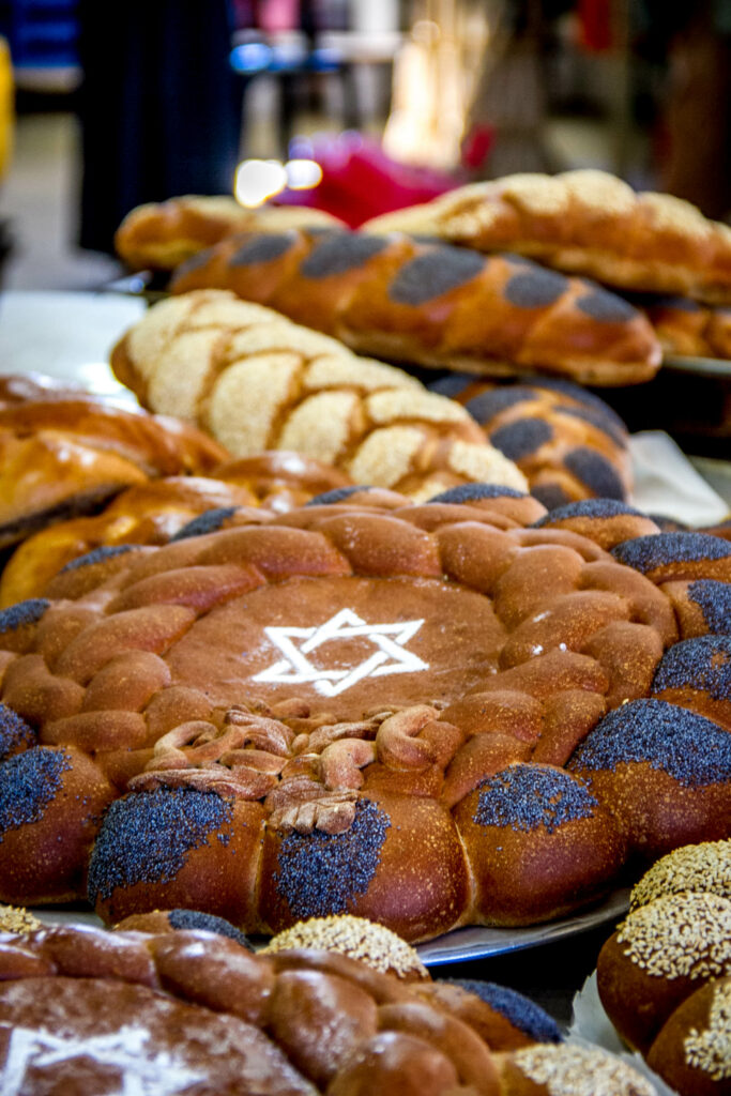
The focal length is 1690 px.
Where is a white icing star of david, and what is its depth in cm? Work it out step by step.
Location: (332, 632)
Opposite edges: (254, 680), (420, 627)
Span in pixels = √((420 - 254)² + (680 - 627)²) = 174 px
Real span ≈ 8.6 cm
Depth = focal length × real span / span in pixels = 1690 × 8.6 / 174 = 83.5 cm
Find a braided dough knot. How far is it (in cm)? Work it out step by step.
Location: (407, 739)
Opposite edges: (394, 767), (423, 703)
Span in pixels = √((423 - 394)² + (767 - 703)²) = 70 px
Real span ≈ 3.1 cm
Depth = focal length × real span / span in pixels = 1690 × 3.1 / 70 = 74.8 cm
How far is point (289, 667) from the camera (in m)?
0.824
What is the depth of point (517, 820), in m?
0.714
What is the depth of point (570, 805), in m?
0.719
